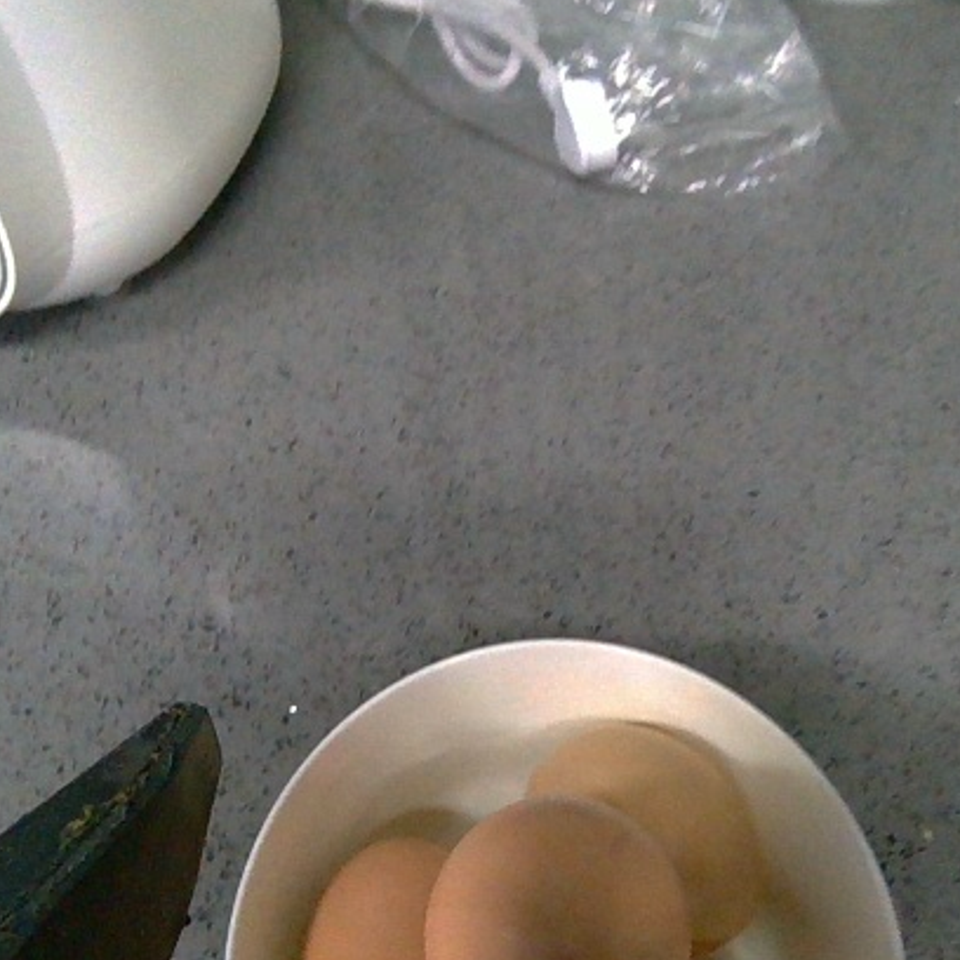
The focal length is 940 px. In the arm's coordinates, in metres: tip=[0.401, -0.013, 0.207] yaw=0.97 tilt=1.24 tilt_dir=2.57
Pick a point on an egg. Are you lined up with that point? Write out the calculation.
Egg: pixel (558, 937)
Spot straight below the gripper: (577, 892)
Error right in the image ~ -0.003 m
Error up in the image ~ -0.006 m
Image right, in the arm's axes = (cos(yaw), sin(yaw)) = (cos(0.97), sin(0.97)) = (0.565, 0.825)
Image up, in the arm's axes = (-sin(yaw), cos(yaw)) = (-0.825, 0.565)
Move = error right * image right + error up * image up = -0.003 * (0.565, 0.825) + (-0.006) * (-0.825, 0.565) = (0.003, -0.006) m
New position = tip + move = (0.401, -0.013) + (0.003, -0.006) = (0.404, -0.019) m
Distance to move = sqrt(0.003**2 + (-0.006)**2) = 0.007 m
Lined up (within 0.02 m)? 0.007 < 0.02, so yes
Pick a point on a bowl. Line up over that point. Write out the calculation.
Bowl: pixel (434, 754)
Spot straight below the gripper: (577, 892)
Error right in the image ~ -0.029 m
Error up in the image ~ 0.046 m
Image right, in the arm's axes = (cos(yaw), sin(yaw)) = (cos(0.97), sin(0.97)) = (0.565, 0.825)
Image up, in the arm's axes = (-sin(yaw), cos(yaw)) = (-0.825, 0.565)
Move = error right * image right + error up * image up = -0.029 * (0.565, 0.825) + 0.046 * (-0.825, 0.565) = (-0.054, 0.002) m
New position = tip + move = (0.401, -0.013) + (-0.054, 0.002) = (0.347, -0.011) m
Distance to move = sqrt((-0.054)**2 + 0.002**2) = 0.054 m
Lined up already (within 0.02 m)? 0.054 >= 0.02, so no
